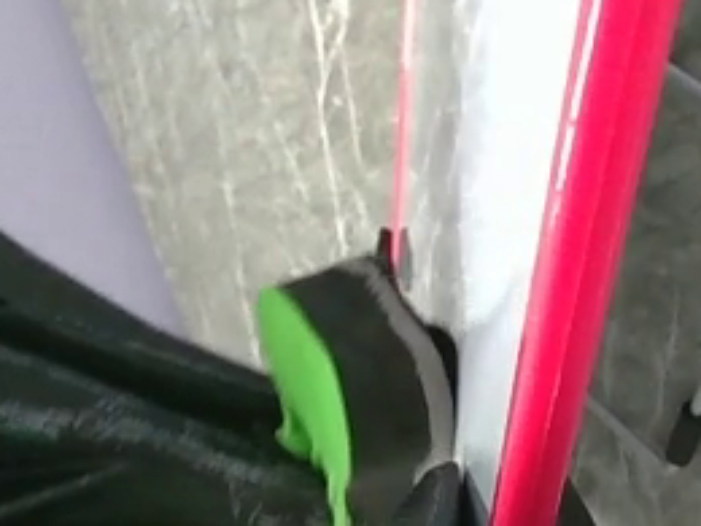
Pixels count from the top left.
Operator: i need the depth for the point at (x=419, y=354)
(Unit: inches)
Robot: 6.5
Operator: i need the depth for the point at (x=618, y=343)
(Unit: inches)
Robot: 15.6
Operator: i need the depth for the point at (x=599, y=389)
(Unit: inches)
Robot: 16.4
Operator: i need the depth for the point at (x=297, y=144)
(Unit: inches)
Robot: 22.5
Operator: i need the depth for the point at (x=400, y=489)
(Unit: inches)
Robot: 6.5
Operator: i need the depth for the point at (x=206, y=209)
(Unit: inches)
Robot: 28.6
